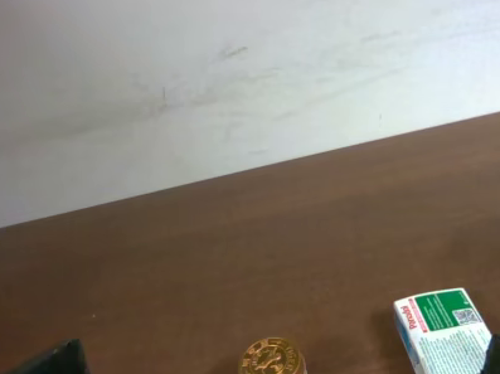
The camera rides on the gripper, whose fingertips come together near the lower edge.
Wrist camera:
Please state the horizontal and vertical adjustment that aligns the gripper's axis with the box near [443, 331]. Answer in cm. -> right by 10.0 / down by 11.1
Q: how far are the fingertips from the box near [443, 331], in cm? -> 20.0
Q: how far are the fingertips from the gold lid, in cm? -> 15.5
